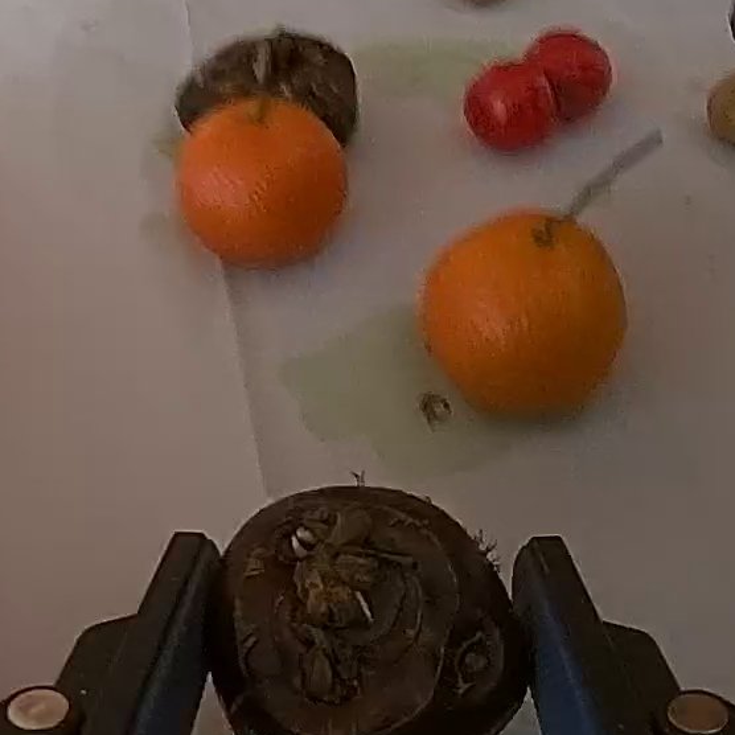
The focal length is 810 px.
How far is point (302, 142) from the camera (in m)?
0.176
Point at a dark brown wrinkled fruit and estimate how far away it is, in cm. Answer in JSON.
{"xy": [366, 639], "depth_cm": 9.8}
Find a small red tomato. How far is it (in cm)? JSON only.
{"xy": [571, 60], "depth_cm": 22.3}
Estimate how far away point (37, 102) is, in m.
0.238
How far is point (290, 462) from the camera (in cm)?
16.0
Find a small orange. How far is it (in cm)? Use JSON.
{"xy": [520, 304], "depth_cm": 14.7}
